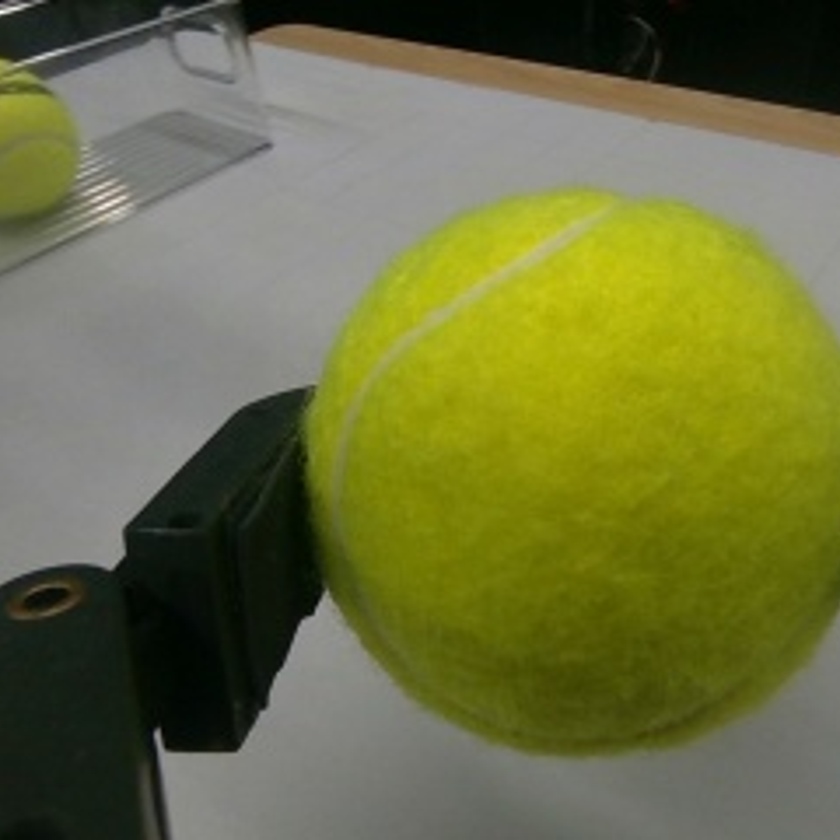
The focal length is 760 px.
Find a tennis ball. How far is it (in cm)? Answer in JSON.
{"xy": [589, 470], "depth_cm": 5.4}
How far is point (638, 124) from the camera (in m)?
0.39
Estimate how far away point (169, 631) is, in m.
0.07
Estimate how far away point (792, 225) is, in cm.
31.0
